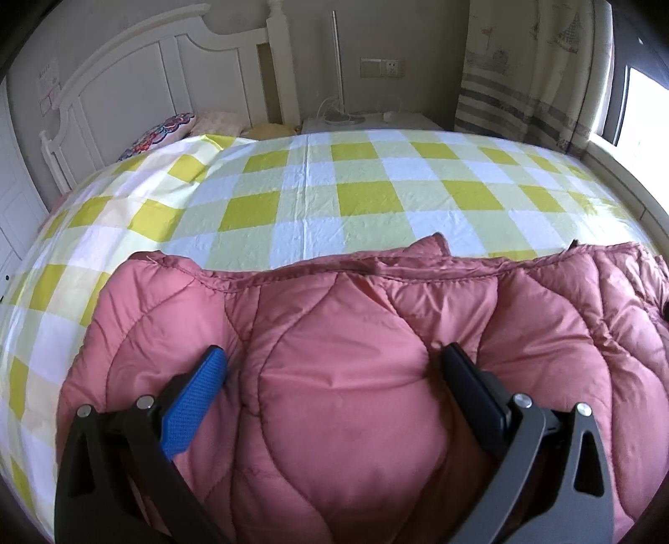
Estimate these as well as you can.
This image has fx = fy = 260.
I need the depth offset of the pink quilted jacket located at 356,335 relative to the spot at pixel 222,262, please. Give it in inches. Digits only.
-3.7
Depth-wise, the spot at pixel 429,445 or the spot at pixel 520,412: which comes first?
spot at pixel 520,412
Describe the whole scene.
A bedroom is seen from just behind a dark two-jawed gripper on each side, with the grippers at a pink quilted item in the foreground. Behind it is a bed with a yellow-green, white and pale blue checked cover and a white headboard. A grey wall with an outlet is at the back, and a curtain hangs beside a bright window on the right.
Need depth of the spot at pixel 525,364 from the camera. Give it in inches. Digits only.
3.8
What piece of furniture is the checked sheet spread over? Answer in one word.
Bed
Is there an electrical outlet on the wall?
Yes, on the back wall.
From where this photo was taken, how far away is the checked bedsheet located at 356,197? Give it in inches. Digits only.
9.9
